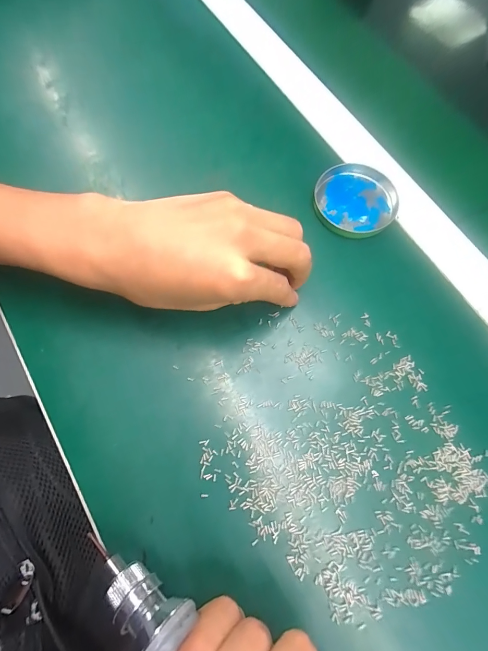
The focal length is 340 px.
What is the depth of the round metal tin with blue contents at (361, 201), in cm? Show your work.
Endpoints: (313, 200), (398, 200)
Actual size ≈ 6.9 cm
Size in the image = 398 − 313 = 85 px
Distance from the camera = focal length × actual size / size in the image = 340 × 6.9 / 85 = 27.6 cm
